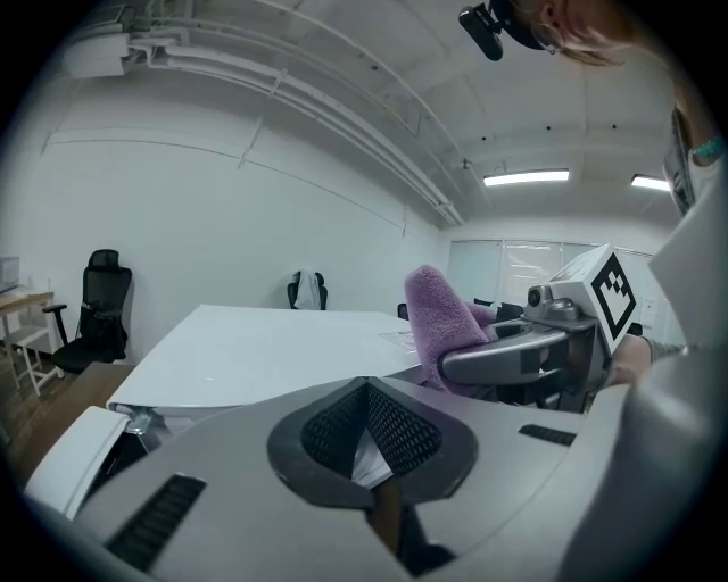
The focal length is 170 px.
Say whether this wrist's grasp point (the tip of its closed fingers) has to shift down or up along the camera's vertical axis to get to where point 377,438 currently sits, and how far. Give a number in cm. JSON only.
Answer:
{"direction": "down", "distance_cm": 3.2}

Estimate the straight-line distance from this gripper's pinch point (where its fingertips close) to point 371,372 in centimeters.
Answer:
4.2

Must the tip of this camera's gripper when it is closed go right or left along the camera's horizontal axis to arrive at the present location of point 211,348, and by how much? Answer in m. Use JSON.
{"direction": "left", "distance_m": 0.153}

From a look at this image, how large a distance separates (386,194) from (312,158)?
1286 mm

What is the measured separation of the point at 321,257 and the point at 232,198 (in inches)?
44.23

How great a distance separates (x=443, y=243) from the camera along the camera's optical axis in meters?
3.682

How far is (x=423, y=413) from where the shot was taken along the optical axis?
0.061m

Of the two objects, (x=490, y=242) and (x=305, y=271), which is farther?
(x=490, y=242)

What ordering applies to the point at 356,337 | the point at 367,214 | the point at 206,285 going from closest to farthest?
the point at 356,337 < the point at 206,285 < the point at 367,214

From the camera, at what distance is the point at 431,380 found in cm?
13.3

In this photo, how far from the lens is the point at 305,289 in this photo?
1729 mm

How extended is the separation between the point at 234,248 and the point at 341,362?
5.786ft

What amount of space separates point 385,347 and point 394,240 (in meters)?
2.741

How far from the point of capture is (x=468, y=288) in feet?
10.680

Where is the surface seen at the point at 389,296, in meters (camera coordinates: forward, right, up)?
(2.815, 0.424, -0.047)

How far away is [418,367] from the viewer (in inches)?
6.67

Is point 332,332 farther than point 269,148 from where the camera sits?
No

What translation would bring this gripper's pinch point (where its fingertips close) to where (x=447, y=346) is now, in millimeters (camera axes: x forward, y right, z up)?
(12, 56, 13)

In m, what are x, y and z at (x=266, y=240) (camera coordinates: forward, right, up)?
(1.551, -0.976, 0.533)

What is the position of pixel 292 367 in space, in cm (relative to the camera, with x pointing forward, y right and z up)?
(13.4, -6.1, -6.4)

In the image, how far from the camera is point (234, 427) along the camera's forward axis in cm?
4.6

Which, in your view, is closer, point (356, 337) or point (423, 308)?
point (423, 308)

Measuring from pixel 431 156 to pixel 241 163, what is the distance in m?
2.695

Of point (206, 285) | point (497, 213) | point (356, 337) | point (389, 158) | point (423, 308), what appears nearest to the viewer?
point (423, 308)

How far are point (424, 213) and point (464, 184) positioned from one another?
1098 mm

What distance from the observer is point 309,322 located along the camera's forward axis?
0.936 feet

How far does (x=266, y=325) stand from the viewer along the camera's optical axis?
229 mm
